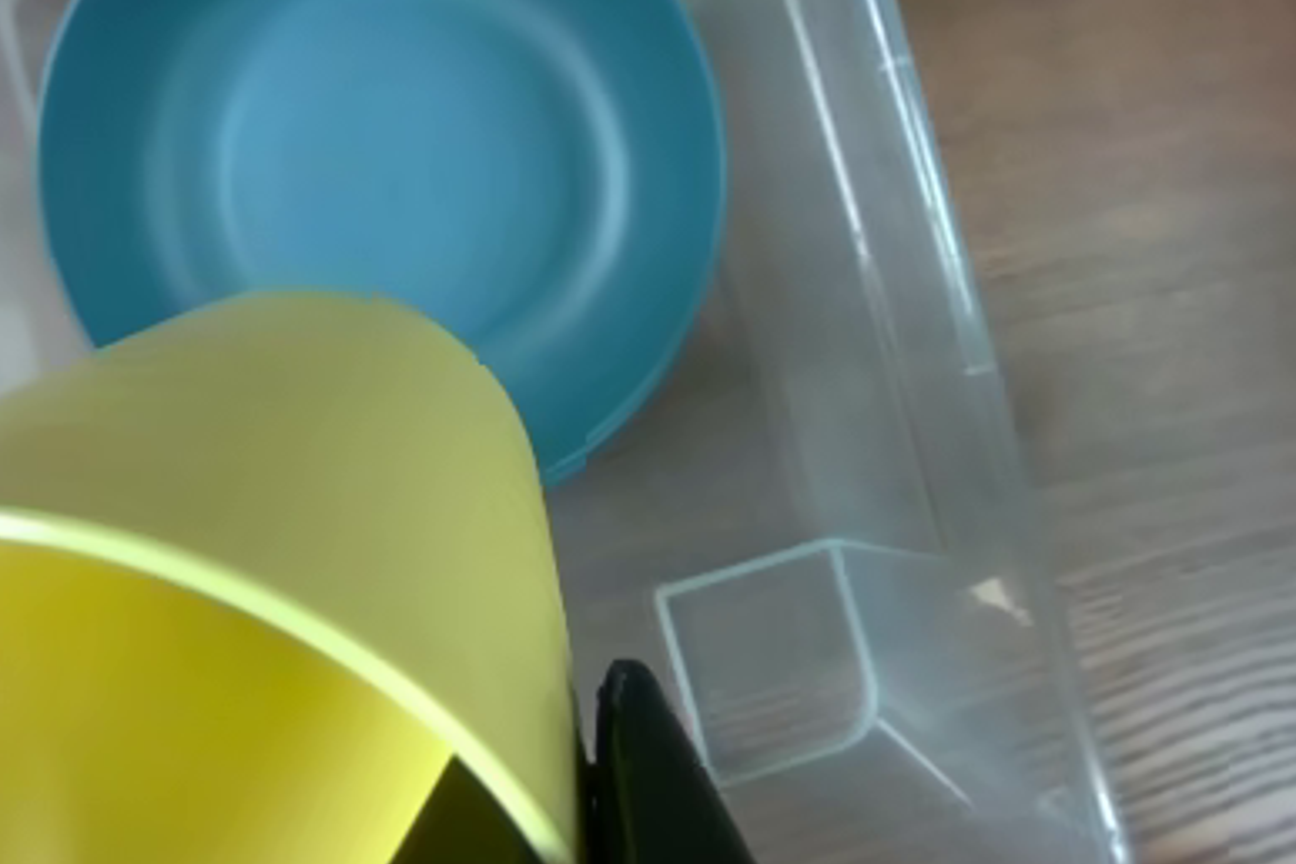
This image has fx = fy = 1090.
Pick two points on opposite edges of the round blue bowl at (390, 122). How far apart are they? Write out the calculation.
Real size ≈ 20.8 cm
Edges: (65, 21), (719, 220)
Apparent size = √((719 - 65)² + (220 - 21)²) = 684 px
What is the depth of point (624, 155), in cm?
36.9
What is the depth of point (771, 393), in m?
0.40
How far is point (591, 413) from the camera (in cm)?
34.6
